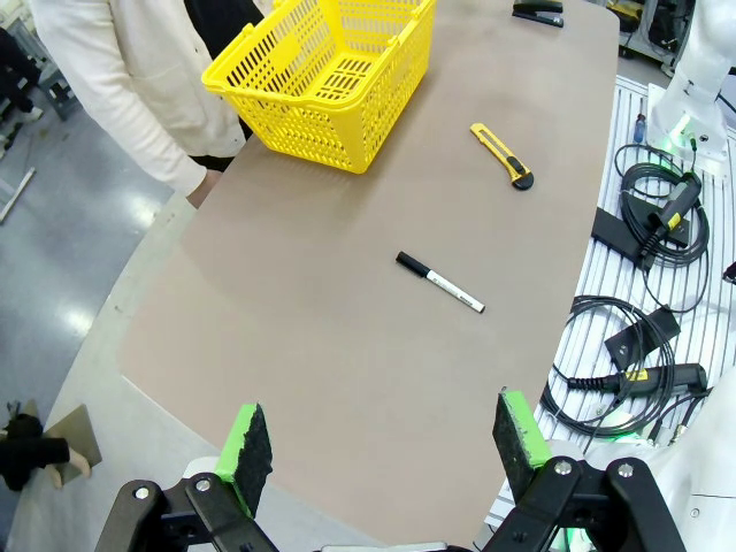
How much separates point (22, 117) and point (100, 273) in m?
2.435

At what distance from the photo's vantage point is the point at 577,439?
549 mm

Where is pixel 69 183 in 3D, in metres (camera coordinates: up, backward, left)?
(0.616, -2.137, 1.897)

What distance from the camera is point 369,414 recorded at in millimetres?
496

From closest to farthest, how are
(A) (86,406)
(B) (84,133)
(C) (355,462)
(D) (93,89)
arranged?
(C) (355,462) < (D) (93,89) < (A) (86,406) < (B) (84,133)

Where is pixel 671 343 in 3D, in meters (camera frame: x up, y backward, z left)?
(-0.111, -0.583, -0.531)

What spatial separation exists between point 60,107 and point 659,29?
414.6cm

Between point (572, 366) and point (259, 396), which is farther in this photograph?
point (572, 366)

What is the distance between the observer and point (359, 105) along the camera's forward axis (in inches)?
18.16

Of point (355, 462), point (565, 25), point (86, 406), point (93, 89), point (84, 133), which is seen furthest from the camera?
point (84, 133)

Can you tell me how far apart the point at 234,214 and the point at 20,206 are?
276.4cm

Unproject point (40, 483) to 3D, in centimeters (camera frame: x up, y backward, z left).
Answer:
(-97.9, -137.4, 156.3)

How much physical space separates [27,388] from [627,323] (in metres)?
2.507

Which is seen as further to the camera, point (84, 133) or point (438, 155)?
point (84, 133)

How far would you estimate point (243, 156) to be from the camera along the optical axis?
2.272 feet

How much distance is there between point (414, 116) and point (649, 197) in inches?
19.90

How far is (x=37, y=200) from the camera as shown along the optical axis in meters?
2.164

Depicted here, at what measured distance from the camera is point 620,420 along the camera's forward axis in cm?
54.1

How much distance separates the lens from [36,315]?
1784 mm

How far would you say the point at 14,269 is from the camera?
77.45 inches

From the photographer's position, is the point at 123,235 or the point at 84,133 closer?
the point at 123,235

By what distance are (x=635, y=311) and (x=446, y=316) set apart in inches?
13.90

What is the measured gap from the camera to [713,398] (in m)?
0.301
